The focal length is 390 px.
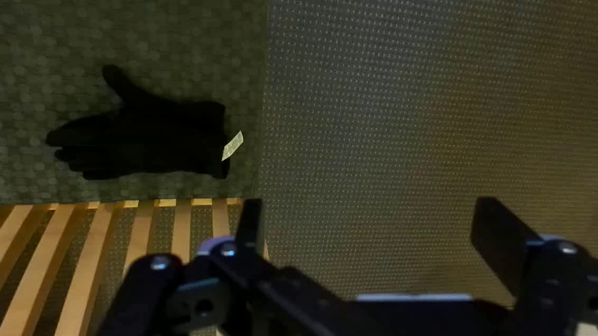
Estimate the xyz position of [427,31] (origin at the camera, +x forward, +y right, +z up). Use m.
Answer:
(1.368, 0.449, 0.477)

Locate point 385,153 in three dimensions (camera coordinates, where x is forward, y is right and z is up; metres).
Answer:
(1.555, 0.346, 0.058)

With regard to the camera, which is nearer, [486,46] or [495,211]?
[495,211]

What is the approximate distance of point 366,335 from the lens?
7.2 cm

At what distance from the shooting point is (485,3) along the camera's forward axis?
53.97 inches

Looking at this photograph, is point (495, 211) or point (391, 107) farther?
point (391, 107)

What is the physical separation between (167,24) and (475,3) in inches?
46.88

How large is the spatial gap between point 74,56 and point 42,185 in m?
0.221

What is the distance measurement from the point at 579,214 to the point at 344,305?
237.3cm

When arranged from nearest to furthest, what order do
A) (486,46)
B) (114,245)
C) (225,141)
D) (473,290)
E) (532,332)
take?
(532,332) → (225,141) → (114,245) → (486,46) → (473,290)

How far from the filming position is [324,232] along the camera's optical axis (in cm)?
166.7

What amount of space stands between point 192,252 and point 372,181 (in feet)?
3.594

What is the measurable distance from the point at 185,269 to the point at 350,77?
52.47 inches

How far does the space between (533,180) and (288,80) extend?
1.269 meters

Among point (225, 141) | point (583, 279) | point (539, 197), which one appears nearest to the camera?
point (583, 279)

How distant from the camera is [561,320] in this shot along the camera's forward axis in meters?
0.079

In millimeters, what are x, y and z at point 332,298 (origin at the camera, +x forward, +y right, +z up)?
(87, 8, -29)

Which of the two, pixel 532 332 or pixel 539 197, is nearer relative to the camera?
pixel 532 332

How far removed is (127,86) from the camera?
0.568 metres

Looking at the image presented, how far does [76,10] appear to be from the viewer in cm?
53.2

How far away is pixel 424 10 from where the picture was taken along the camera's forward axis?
1.331 m

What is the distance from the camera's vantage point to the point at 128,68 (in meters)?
0.576

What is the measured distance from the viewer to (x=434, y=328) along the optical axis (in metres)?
0.086
